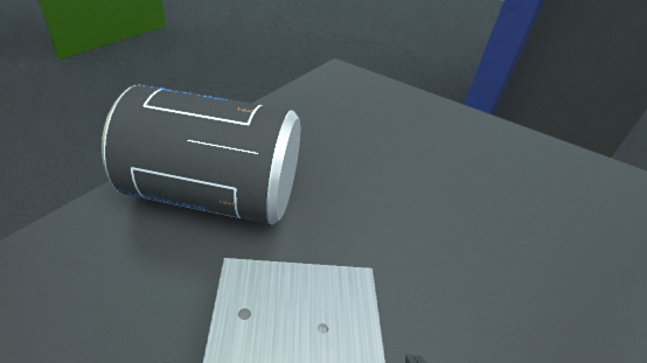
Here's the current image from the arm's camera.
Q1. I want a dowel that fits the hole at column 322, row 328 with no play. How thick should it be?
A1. About 5mm.

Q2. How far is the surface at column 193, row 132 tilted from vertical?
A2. About 56°.

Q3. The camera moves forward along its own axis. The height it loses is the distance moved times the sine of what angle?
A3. About 39°.

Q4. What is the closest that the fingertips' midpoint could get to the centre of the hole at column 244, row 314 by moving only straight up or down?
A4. About 46mm.

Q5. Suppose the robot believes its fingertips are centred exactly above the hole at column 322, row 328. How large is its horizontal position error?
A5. About 40mm.

